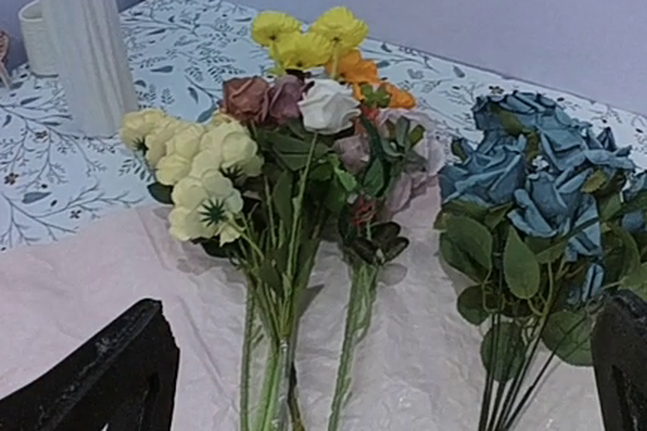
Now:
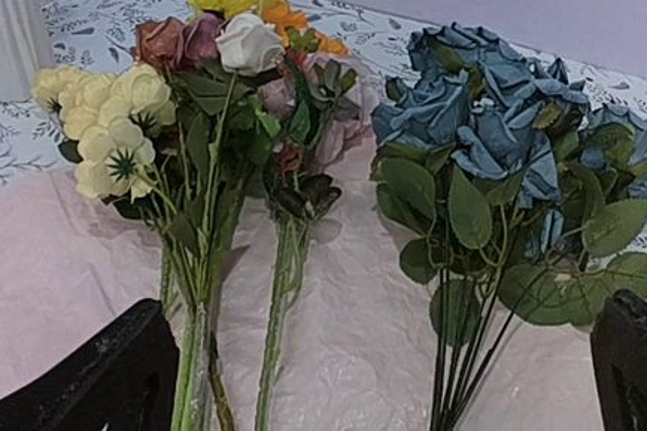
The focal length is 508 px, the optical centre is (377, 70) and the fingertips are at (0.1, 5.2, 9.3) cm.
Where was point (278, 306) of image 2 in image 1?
[349, 342]
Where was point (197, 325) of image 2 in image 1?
[280, 357]
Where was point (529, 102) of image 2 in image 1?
[579, 169]
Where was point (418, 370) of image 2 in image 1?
[467, 401]
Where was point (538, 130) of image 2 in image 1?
[586, 193]
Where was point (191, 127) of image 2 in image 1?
[277, 182]
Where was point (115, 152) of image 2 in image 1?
[207, 201]
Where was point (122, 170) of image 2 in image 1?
[213, 217]
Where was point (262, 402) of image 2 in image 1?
[332, 423]
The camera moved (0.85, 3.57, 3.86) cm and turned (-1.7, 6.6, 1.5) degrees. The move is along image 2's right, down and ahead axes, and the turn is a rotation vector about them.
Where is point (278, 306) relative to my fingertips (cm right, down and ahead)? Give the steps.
In image 1: (349, 342)
Lens distortion: too large to triangulate
Depth ~ 26.2 cm
Right of the camera ~ -5.6 cm
Down from the camera ~ 13.3 cm
Offset = (right, down, depth) - fingertips = (-5.6, 13.3, 26.2) - (0.1, 5.2, 9.3) = (-5.7, 8.1, 16.9) cm
Between the fingers? no
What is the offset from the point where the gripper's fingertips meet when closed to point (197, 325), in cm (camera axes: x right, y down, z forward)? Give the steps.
In image 1: (280, 357)
Lens distortion: too large to triangulate
Depth ~ 23.7 cm
Right of the camera ~ -9.7 cm
Down from the camera ~ 13.7 cm
Offset = (right, down, depth) - fingertips = (-9.7, 13.7, 23.7) - (0.1, 5.2, 9.3) = (-9.8, 8.5, 14.4) cm
Between the fingers? no
